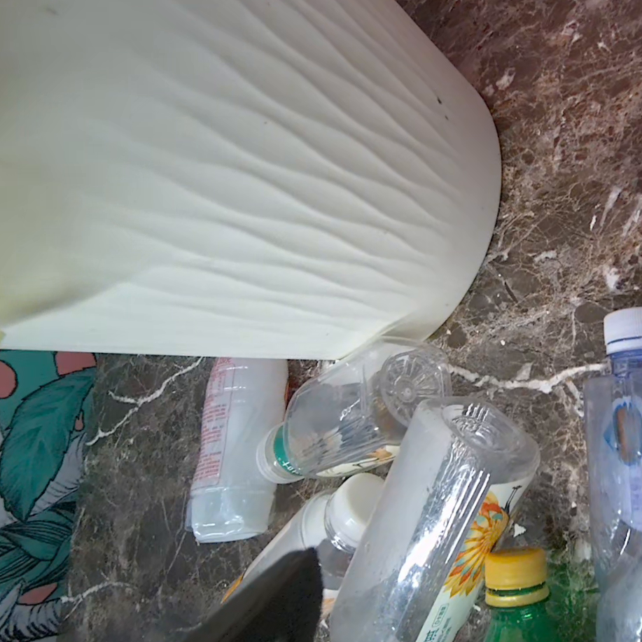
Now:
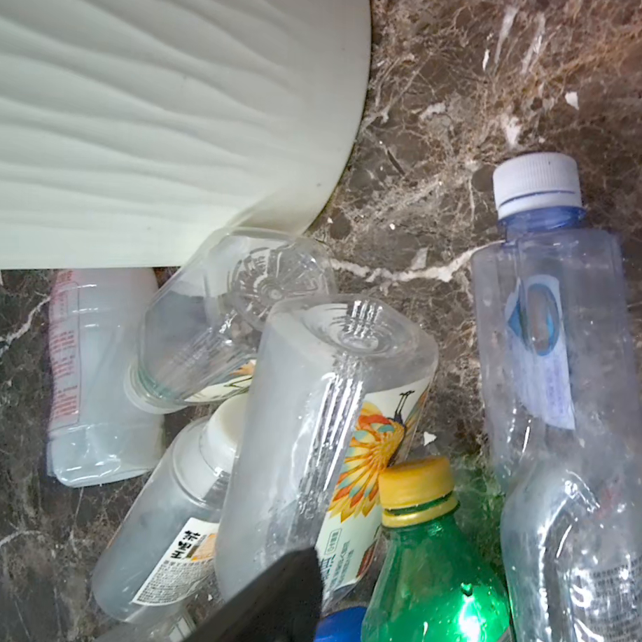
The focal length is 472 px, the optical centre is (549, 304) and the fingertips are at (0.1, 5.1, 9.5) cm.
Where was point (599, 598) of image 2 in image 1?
out of view
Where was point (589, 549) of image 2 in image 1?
out of view
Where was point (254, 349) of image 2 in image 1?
[397, 437]
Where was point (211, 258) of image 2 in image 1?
[363, 359]
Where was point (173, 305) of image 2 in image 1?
[326, 395]
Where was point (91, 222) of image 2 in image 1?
[290, 328]
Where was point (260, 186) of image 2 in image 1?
[407, 305]
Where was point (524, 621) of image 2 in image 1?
out of view
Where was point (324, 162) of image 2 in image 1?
[453, 287]
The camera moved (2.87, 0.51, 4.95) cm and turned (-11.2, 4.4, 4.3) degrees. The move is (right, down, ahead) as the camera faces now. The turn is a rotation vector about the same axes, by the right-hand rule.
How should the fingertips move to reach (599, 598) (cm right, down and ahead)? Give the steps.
Same point in image 1: out of view, so can't triangulate
Depth: about 14.6 cm
Right of the camera: about 1.5 cm
Down from the camera: about 8.5 cm
Offset = (right, down, depth) - fingertips = (1.5, 8.5, 14.6) - (0.1, 5.1, 9.5) = (1.4, 3.4, 5.1) cm
Is that point where the fingertips would close? no
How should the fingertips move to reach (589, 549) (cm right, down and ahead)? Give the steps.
Same point in image 1: out of view, so can't triangulate
Depth: about 14.7 cm
Right of the camera: about 1.2 cm
Down from the camera: about 7.1 cm
Offset = (right, down, depth) - fingertips = (1.2, 7.1, 14.7) - (0.1, 5.1, 9.5) = (1.1, 2.0, 5.2) cm
Is that point where the fingertips would close? no
